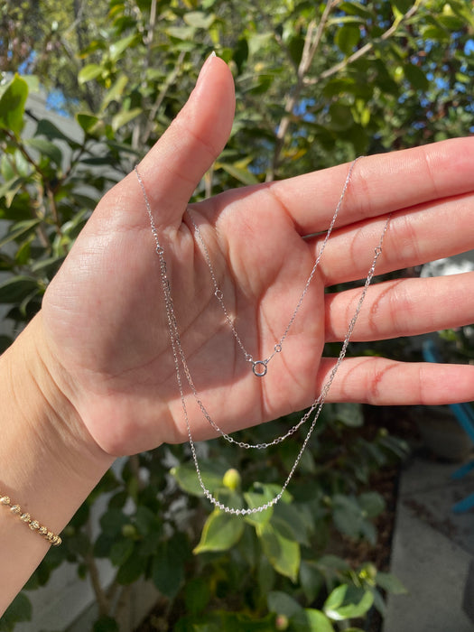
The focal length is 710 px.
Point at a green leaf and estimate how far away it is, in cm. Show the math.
Pixel: (280, 551)
Opposite edges: (261, 525), (297, 576)
Span in pixels = √((297 − 261)² + (576 − 525)²) = 62 px
Actual span ≈ 4.0 cm
Distance from the camera = focal length × actual span ÷ span in pixels = 710 × 4.0 ÷ 62 = 45.8 cm
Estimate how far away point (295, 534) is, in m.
0.464
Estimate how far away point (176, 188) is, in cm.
36.2
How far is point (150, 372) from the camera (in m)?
0.411
